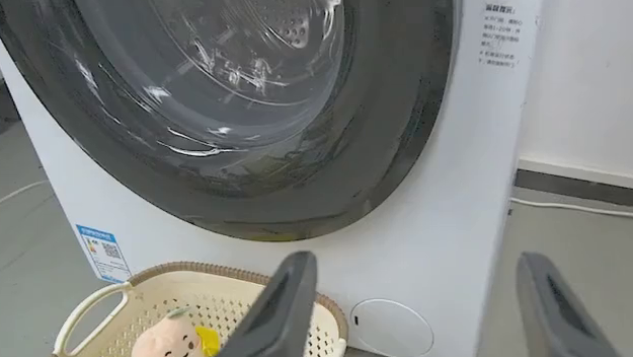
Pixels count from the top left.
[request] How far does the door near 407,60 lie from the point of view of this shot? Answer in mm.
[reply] 383 mm
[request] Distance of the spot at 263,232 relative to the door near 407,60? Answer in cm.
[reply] 26.3 cm
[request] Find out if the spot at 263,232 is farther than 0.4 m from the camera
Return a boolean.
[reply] true
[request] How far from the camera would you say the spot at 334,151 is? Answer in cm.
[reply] 47.0 cm
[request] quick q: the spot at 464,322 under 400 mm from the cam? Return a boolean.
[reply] false
